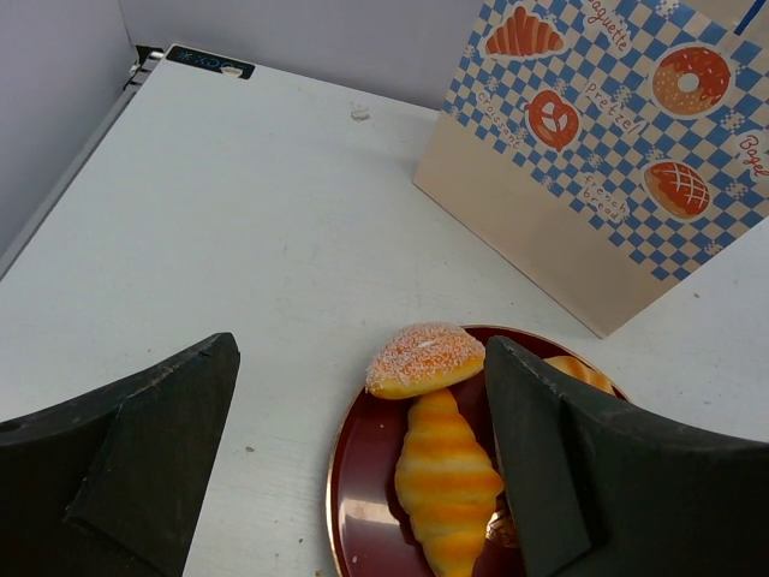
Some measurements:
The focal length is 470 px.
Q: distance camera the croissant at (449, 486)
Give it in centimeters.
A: The distance between the lens and the croissant at (449, 486) is 34.1 centimeters.
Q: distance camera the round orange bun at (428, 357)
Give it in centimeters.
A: The distance between the lens and the round orange bun at (428, 357) is 36.4 centimeters.
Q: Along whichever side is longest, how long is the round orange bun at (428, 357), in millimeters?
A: The longest visible dimension of the round orange bun at (428, 357) is 95 millimeters.
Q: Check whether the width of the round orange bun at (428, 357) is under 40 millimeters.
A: no
